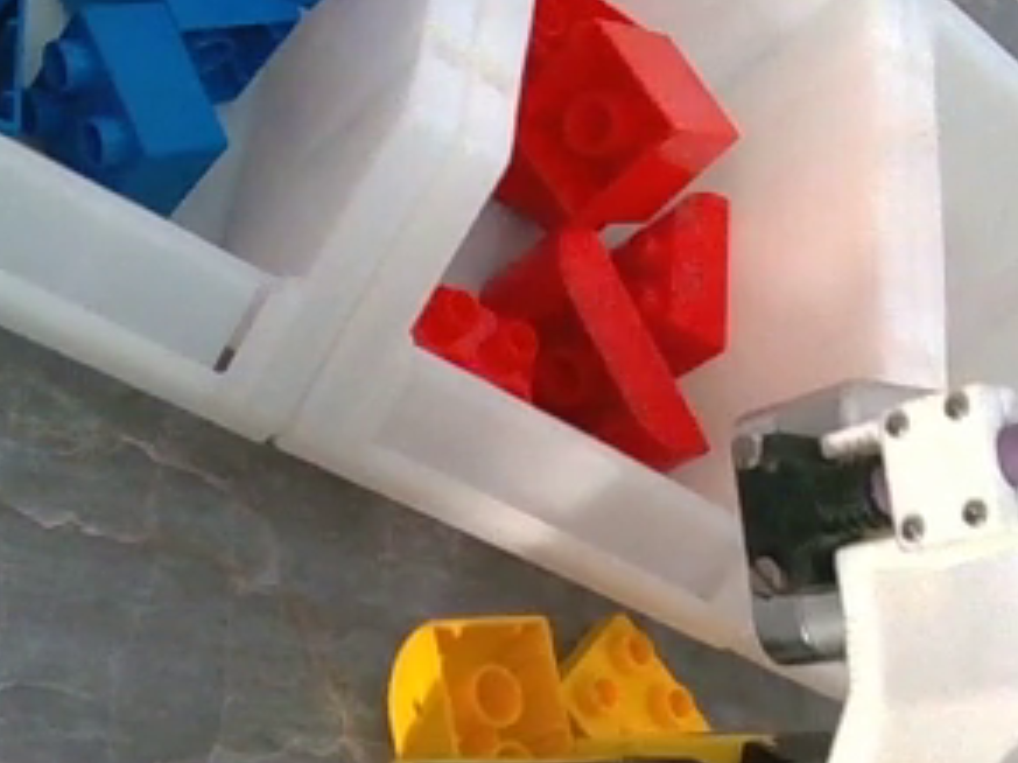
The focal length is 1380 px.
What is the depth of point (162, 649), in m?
0.263
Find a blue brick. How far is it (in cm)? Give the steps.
Position in the image: (117, 103)
Endpoints: (60, 37), (206, 167)
Size in pixels = sqrt((206 - 60)^2 + (167 - 37)^2) = 195 px
Actual size: about 3.5 cm
Depth = focal length * actual size / size in pixels = 1380 * 3.5 / 195 = 24.8 cm
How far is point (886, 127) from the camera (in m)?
0.326
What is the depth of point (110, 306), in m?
0.236
